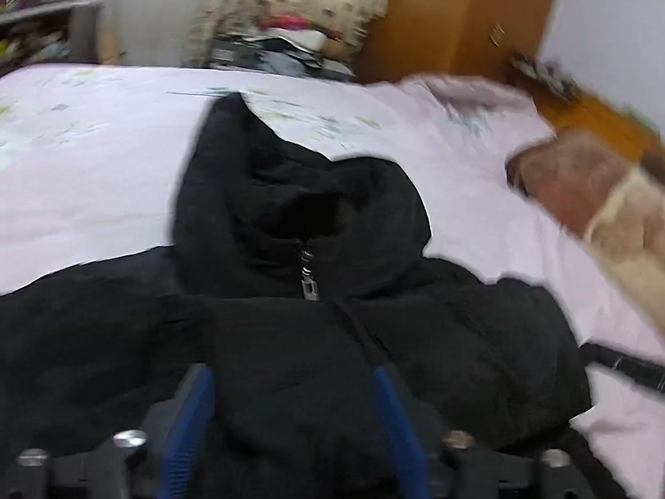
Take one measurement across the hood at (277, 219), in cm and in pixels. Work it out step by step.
Physical span ≈ 21.8 cm
Edge pixels: (182, 178), (402, 275)
Apparent span = √((402 − 182)² + (275 − 178)²) = 240 px
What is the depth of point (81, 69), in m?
0.733
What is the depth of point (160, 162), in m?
0.415
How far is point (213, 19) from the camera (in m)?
1.281
